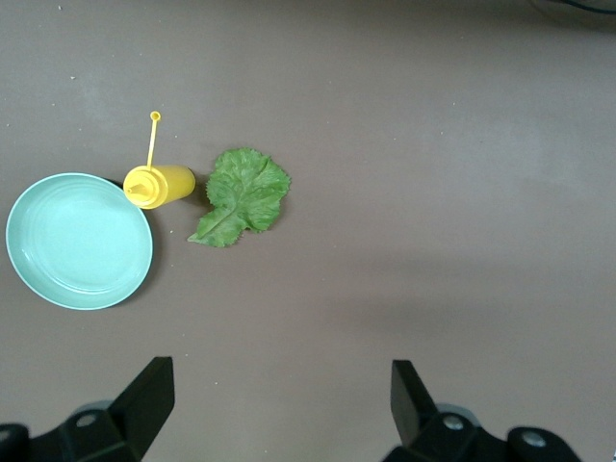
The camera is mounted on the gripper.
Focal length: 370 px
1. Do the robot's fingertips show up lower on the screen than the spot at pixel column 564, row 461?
No.
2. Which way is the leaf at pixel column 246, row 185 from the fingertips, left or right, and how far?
7.7 centimetres to the left.
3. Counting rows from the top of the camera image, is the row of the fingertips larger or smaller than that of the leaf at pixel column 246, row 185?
Larger.
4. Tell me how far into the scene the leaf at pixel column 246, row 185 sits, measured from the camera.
53.6 centimetres.
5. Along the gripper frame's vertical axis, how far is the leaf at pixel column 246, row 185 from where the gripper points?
8.4 centimetres up.
